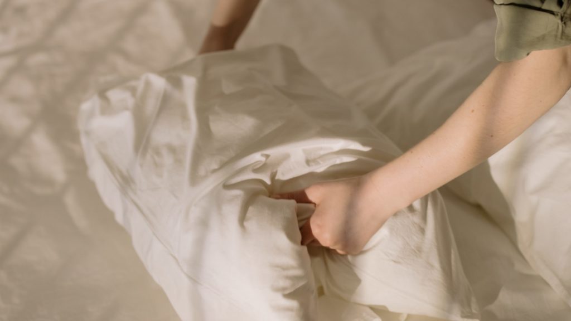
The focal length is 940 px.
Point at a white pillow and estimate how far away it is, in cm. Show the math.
Location: (227, 177)
Edges: (81, 106), (475, 308)
Size in the image = √((475 - 81)² + (308 - 106)²) = 443 px
True size ≈ 52.0 cm
Depth = focal length · true size / size in the image = 940 · 52.0 / 443 = 110.3 cm
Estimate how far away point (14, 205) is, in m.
1.238
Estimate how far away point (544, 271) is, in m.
1.166
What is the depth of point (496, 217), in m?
1.242
